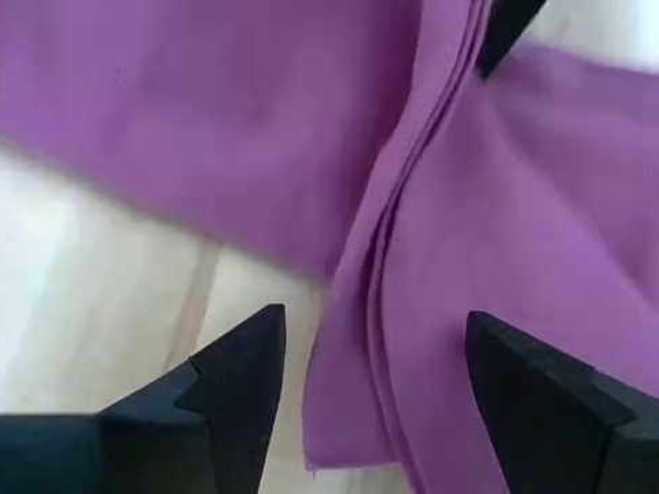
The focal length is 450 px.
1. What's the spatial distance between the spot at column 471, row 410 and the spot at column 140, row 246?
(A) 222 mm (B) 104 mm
(B) 104 mm
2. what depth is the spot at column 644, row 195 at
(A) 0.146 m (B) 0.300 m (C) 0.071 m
(A) 0.146 m
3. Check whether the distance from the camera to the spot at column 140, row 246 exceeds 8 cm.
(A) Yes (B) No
(A) Yes
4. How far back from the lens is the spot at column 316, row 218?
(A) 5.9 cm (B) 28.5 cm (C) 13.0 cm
(C) 13.0 cm
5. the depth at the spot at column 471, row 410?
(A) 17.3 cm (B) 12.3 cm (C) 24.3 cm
(B) 12.3 cm
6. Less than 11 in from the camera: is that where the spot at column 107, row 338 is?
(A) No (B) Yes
(B) Yes
